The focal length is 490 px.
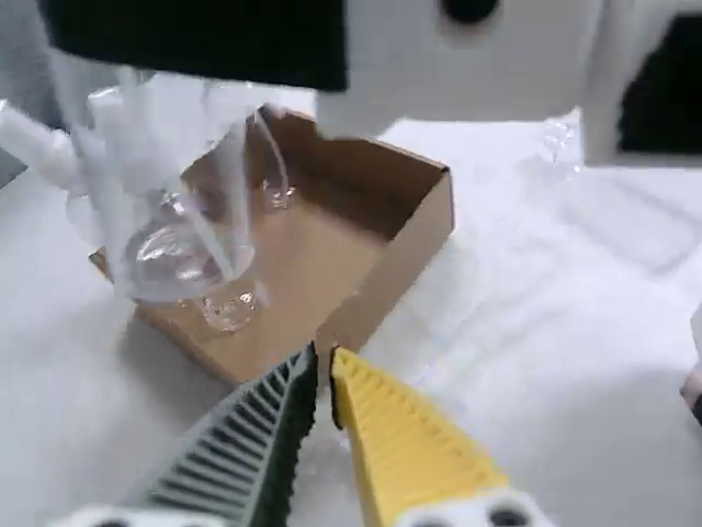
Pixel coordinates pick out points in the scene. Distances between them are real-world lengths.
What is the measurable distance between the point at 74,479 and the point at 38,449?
3.7 cm

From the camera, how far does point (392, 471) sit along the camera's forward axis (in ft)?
0.280

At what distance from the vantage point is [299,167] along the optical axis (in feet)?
1.291

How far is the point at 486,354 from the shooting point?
0.257 meters

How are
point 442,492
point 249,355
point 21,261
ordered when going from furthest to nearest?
point 21,261, point 249,355, point 442,492

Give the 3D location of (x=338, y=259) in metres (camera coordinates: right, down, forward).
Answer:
(-0.010, -0.003, 0.328)

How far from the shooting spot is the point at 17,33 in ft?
1.378

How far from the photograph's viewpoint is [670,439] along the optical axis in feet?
0.708

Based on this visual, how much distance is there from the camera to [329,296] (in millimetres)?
312

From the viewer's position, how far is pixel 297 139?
1.234ft

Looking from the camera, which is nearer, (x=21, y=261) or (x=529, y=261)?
(x=529, y=261)

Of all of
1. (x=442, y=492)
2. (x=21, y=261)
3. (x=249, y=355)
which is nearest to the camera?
(x=442, y=492)

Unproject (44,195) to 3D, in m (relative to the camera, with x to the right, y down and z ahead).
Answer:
(-0.284, -0.062, 0.457)

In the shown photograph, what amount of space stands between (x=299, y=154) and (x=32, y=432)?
0.845 ft

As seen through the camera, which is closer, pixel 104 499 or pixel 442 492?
pixel 442 492

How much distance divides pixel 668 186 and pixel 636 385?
0.419 feet

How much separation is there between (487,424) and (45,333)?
306 mm

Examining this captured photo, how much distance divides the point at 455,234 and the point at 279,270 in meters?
0.120

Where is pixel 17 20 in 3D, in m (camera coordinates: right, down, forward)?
(-0.285, -0.206, 0.416)

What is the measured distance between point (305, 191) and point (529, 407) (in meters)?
0.222

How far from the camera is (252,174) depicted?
392 millimetres

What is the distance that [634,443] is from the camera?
21.7 cm

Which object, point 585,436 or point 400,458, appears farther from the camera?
point 585,436
